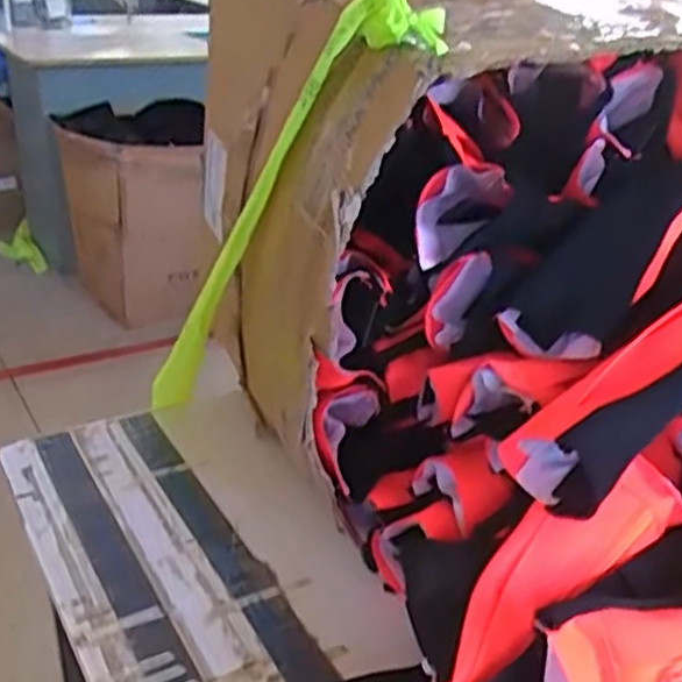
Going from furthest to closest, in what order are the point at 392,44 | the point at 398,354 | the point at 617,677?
the point at 398,354
the point at 392,44
the point at 617,677

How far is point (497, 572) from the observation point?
1.728 ft

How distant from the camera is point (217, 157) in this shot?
2.876ft

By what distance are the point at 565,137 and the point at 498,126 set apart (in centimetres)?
6.6

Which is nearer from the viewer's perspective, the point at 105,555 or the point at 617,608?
the point at 617,608

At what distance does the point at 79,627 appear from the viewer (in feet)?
2.111

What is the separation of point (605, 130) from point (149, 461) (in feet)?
1.856

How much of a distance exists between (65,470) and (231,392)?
229mm

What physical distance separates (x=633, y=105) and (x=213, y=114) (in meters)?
0.428

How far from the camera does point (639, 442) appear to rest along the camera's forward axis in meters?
0.542

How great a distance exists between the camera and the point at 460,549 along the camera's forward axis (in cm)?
56.6

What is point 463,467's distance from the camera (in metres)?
0.663

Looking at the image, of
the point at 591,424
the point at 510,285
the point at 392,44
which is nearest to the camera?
the point at 591,424

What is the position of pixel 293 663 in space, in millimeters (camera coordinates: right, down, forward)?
(-37, 256, 622)

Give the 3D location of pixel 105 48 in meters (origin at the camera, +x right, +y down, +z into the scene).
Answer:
(-0.714, -0.879, 2.549)

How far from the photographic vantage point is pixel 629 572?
1.706ft

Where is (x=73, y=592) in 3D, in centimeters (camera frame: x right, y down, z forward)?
(-22.7, 21.4, 67.1)

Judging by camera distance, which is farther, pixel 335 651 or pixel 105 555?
pixel 105 555

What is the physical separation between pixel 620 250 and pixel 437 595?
0.323 meters

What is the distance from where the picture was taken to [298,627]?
25.81 inches

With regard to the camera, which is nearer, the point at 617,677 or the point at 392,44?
the point at 617,677

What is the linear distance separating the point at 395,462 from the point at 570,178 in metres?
0.326

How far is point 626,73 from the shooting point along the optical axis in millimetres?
785
